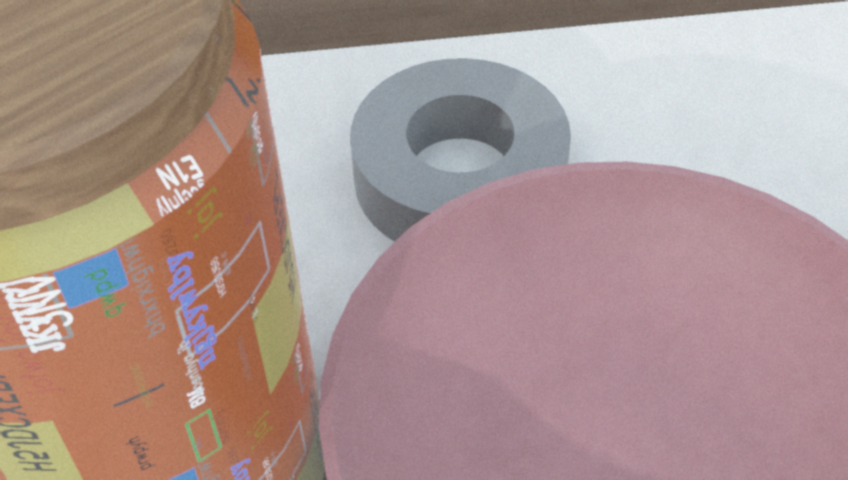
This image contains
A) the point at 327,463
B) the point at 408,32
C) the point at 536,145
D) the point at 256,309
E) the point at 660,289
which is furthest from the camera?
the point at 408,32

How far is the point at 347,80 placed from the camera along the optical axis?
389 millimetres

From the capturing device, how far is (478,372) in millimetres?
308

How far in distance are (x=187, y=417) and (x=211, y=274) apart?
34 millimetres

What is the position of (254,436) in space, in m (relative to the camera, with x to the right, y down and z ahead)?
(-0.034, 0.039, 0.236)

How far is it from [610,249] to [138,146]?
6.97 inches

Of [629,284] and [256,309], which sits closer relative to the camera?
[256,309]

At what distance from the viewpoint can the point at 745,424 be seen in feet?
0.981

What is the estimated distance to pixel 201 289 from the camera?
7.67 inches

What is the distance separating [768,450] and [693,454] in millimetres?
19

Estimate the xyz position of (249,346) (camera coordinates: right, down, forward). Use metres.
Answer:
(-0.032, 0.020, 0.218)

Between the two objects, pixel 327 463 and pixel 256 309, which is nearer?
pixel 256 309

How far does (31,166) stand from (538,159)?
19.9 centimetres

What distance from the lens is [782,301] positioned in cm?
30.7

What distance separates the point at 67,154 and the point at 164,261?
0.028 meters

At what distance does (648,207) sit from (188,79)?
17.3cm

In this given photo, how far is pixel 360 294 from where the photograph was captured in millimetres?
288

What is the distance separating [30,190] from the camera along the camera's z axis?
0.163m

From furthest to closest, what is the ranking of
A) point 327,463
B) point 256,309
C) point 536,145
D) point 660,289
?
point 536,145
point 660,289
point 327,463
point 256,309

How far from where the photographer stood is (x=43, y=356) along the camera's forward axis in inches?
7.29

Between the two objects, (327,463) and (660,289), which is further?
(660,289)

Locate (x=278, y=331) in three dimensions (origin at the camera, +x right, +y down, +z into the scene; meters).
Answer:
(-0.028, 0.018, 0.228)

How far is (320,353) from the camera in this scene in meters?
0.320
